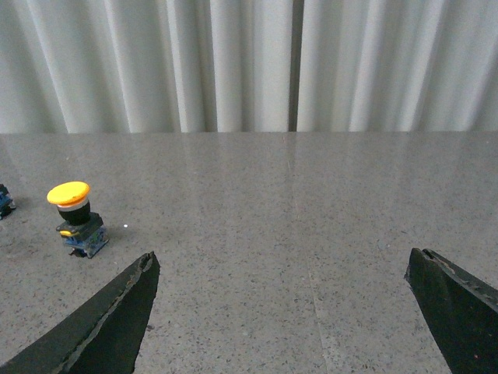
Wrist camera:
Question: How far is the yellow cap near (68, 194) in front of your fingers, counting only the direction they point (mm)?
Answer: 188 millimeters or so.

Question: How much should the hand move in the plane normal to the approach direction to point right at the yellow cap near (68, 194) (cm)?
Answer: Shift 18.9 centimeters left and 8.7 centimeters down.

